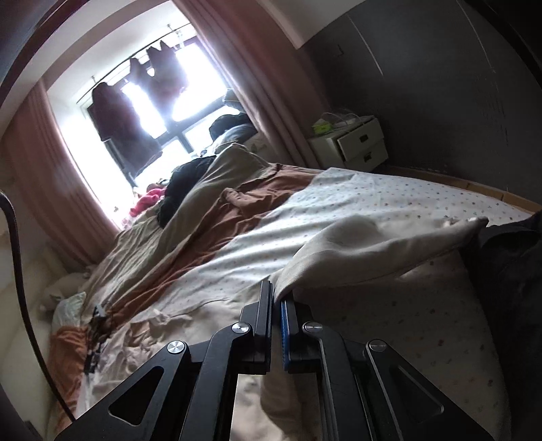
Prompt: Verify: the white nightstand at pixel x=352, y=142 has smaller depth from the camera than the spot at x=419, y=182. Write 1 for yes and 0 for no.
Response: 0

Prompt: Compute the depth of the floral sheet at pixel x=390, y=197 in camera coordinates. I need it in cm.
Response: 39.2

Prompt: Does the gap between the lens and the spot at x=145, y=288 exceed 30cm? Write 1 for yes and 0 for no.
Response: 1

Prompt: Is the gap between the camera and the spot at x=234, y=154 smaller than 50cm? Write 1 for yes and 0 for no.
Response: 0

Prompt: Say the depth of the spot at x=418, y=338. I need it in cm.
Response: 17.1

